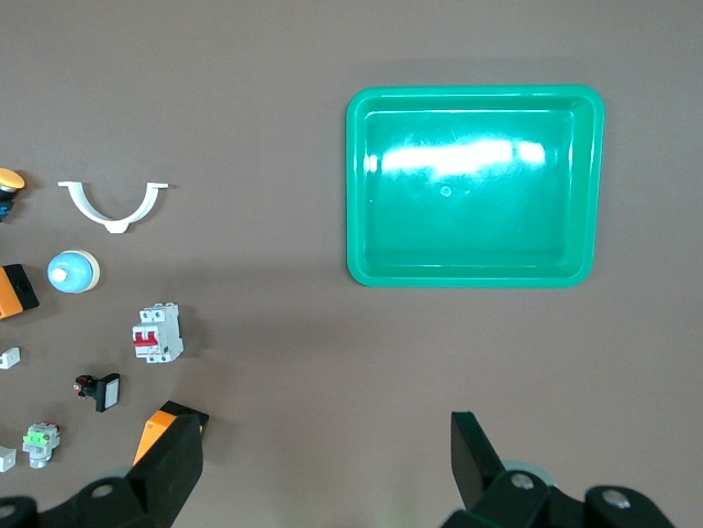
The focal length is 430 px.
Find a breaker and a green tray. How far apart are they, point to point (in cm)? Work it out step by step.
Breaker: at (157, 340), depth: about 57.7 cm
Green tray: at (472, 180), depth: about 58.9 cm
Gap across the image: about 48.5 cm
Depth gap = 58.9 - 57.7 = 1.2 cm
Total distance = sqrt(gap across the image^2 + depth gap^2) = sqrt(48.5^2 + 1.2^2) = 48.5 cm
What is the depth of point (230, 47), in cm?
58.0
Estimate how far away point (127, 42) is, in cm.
58.6
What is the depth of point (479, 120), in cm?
57.6
